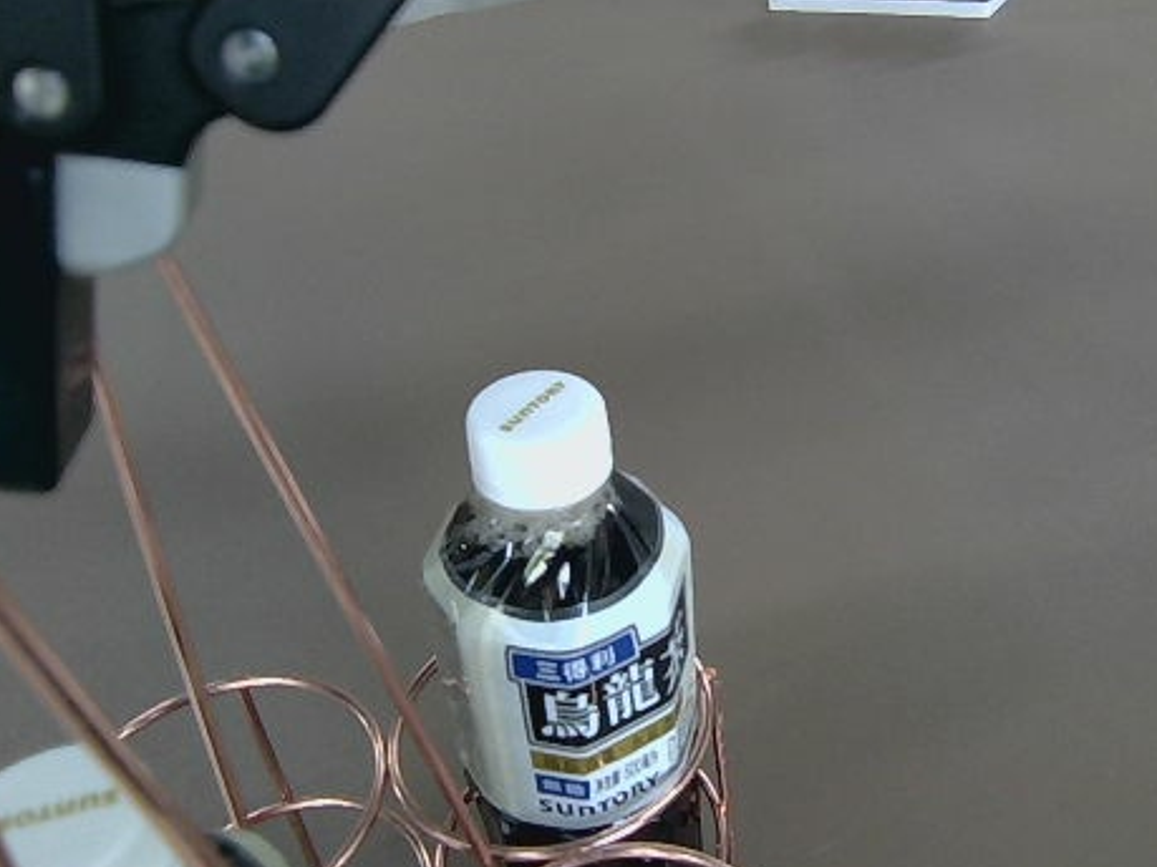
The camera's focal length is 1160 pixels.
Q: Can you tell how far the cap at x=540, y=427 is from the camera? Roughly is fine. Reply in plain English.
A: The cap at x=540, y=427 has a depth from the camera of 0.24 meters.
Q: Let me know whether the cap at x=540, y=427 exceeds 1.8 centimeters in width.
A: yes
